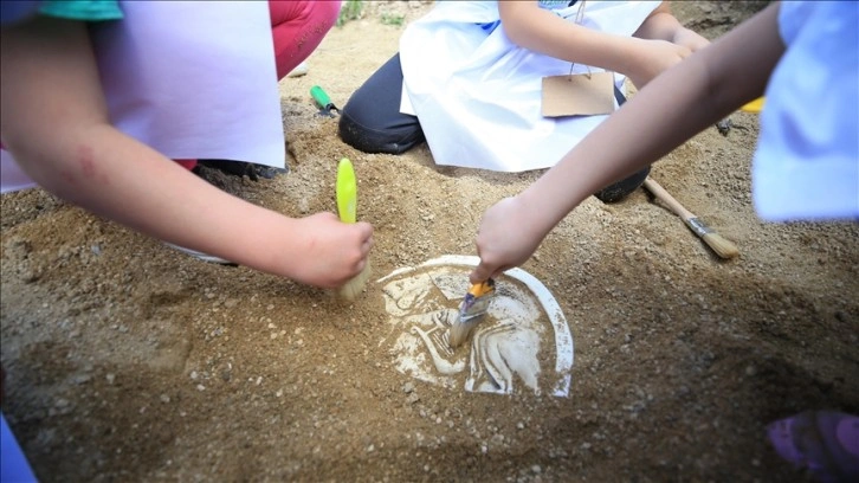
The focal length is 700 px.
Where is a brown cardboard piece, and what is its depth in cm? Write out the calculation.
Pixel: (577, 95)
Opposite edges: (542, 100), (613, 91)
Size in the image = √((613 − 542)² + (100 − 91)²) = 72 px
Actual size ≈ 11.5 cm
Distance = focal length × actual size / size in the image = 700 × 11.5 / 72 = 111.8 cm
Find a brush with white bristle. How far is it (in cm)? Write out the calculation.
Pixel: (693, 221)
Opposite edges: (645, 180), (735, 256)
Size in the image = √((735 − 645)² + (256 − 180)²) = 118 px
Actual size ≈ 17.0 cm
Distance = focal length × actual size / size in the image = 700 × 17.0 / 118 = 100.8 cm
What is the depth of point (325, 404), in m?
0.77
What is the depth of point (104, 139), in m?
0.65
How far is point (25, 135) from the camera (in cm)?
63.3
